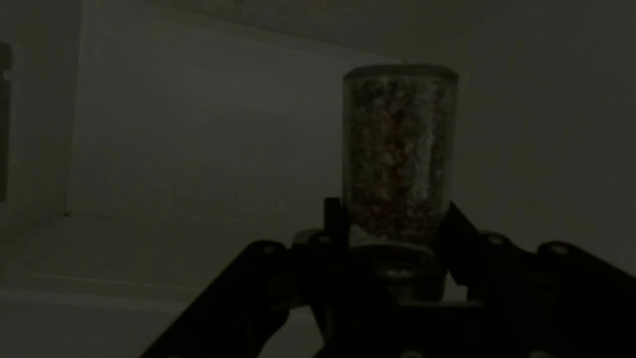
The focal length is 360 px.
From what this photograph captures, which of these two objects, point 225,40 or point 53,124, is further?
point 225,40

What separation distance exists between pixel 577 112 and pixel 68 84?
424 millimetres

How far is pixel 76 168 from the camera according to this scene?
15.12 inches

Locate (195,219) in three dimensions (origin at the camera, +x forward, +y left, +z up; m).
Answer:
(0.411, 0.142, -0.044)

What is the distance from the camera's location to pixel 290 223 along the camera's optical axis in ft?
1.421

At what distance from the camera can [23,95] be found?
11.51 inches

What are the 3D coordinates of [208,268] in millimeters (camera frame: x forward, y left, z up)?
(315, 97, -76)

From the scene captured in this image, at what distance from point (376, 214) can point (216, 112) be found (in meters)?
0.307

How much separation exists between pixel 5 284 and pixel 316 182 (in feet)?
0.935

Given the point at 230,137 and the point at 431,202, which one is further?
the point at 230,137

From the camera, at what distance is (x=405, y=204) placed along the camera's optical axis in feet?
0.443

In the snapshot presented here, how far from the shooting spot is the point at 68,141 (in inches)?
14.65

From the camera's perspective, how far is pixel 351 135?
138mm

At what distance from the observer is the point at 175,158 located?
15.72 inches

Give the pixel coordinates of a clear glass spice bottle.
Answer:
[400, 149]

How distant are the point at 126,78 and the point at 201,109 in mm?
80

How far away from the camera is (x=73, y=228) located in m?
0.351
